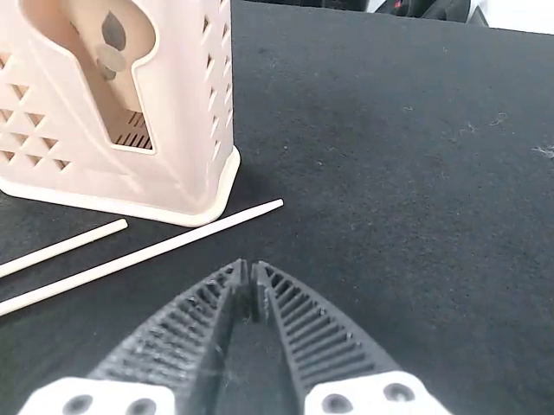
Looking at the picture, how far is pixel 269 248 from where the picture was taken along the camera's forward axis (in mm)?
212

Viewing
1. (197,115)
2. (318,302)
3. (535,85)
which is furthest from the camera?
(535,85)

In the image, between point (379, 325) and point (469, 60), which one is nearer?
point (379, 325)

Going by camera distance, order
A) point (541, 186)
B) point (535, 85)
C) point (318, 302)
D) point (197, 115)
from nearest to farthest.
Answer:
point (318, 302)
point (197, 115)
point (541, 186)
point (535, 85)

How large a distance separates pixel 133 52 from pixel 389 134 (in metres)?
0.17

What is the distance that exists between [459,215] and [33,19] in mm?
226

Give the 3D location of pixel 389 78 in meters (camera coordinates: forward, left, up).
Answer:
(0.297, -0.089, 0.093)

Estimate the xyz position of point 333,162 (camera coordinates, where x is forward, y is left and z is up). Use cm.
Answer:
(24.7, -3.9, 2.5)

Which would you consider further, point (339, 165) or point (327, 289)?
point (339, 165)

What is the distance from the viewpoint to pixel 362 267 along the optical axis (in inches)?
8.13

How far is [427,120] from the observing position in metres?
0.27

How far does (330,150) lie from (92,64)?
14.5 cm

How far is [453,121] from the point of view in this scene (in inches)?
10.66

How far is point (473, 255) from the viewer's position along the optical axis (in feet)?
0.69

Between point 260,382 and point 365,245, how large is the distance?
3.51 inches

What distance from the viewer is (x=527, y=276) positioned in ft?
0.68

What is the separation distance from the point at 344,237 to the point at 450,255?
0.187 feet

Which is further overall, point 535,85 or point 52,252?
point 535,85

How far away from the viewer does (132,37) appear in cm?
14.8

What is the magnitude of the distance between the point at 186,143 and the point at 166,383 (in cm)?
12.4

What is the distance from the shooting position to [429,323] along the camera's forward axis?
19.0 centimetres

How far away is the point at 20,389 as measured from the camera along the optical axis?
171mm

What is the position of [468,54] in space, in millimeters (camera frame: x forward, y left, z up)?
(316, -158, 118)
